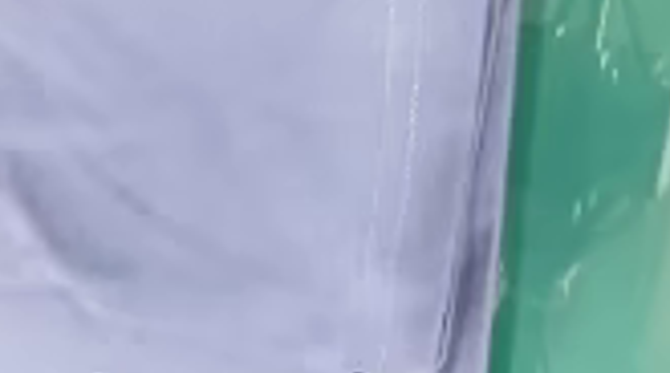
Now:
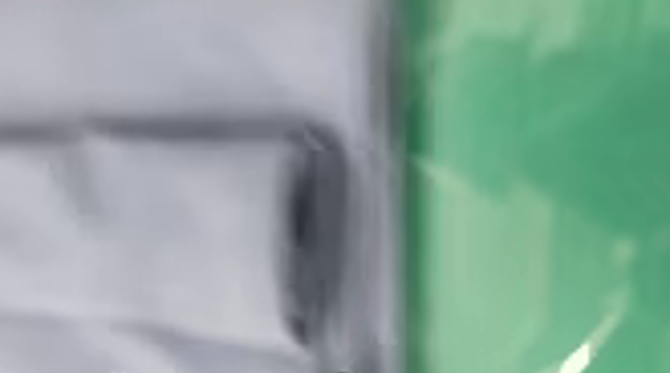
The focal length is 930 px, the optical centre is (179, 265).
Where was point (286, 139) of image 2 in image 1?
moved
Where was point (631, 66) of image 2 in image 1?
out of view
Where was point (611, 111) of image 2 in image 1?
out of view
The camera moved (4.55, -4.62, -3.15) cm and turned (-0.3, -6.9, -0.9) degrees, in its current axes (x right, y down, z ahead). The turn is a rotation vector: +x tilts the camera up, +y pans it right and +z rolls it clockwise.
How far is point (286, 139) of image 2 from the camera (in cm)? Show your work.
In image 1: it moved, so can't triangulate
Estimated depth ≈ 23.7 cm
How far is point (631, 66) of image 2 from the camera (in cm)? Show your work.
In image 1: out of view, so can't triangulate
Estimated depth ≈ 21.1 cm
